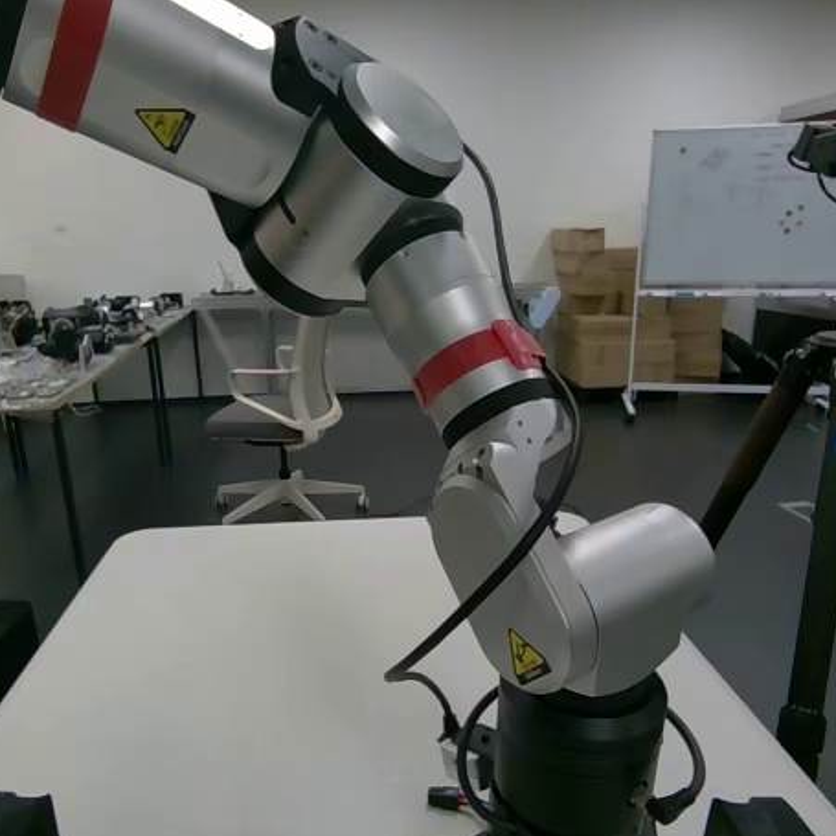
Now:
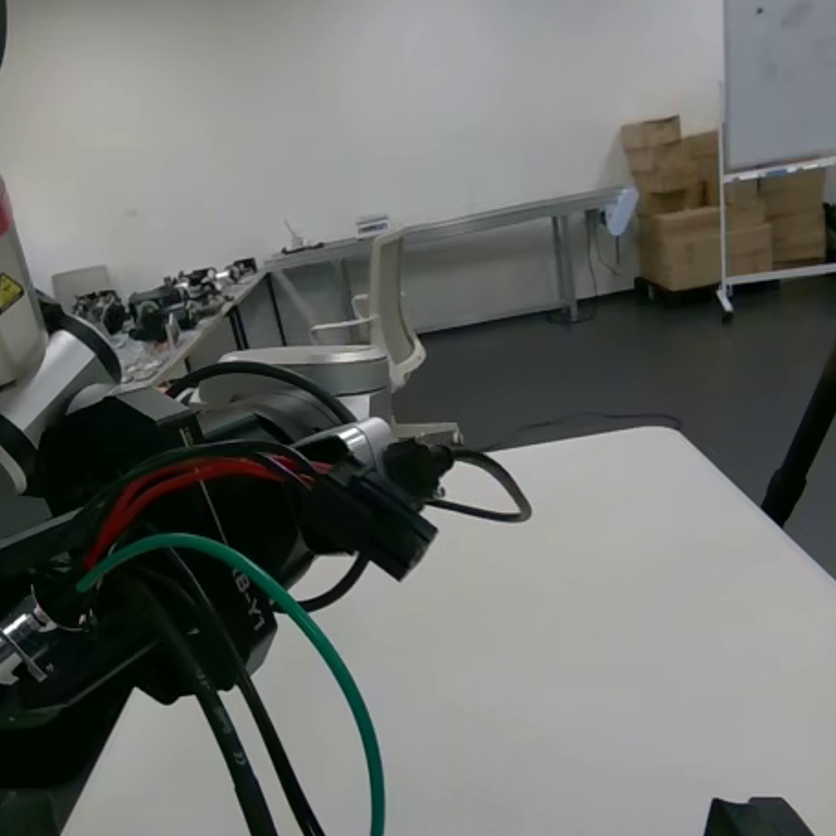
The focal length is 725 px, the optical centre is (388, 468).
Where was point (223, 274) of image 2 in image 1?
[147, 304]
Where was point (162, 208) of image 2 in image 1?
[94, 229]
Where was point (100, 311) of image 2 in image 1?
[9, 320]
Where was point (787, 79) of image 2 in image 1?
[701, 214]
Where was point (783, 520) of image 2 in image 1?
hidden
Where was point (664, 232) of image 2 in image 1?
[580, 332]
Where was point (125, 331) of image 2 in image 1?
[34, 345]
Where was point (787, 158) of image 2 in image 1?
[695, 284]
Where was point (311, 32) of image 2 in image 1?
hidden
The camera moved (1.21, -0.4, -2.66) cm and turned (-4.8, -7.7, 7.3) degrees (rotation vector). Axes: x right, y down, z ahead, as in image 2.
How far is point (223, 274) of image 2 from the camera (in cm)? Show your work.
Same point in image 1: (147, 304)
Lens distortion: small
Corrected for the turn = (147, 304) rotated by (4.8, 7.7, -7.3) degrees = (225, 272)
Shift in x = 225 - 223 = 2 px, too small to triangulate
Depth ~ 436.7 cm
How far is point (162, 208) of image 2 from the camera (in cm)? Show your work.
Same point in image 1: (94, 229)
Lens distortion: small
Corrected for the turn = (94, 229) rotated by (4.8, 7.7, -7.3) degrees = (165, 206)
Shift in x = 165 - 162 = 3 px, too small to triangulate
Depth ~ 474.0 cm
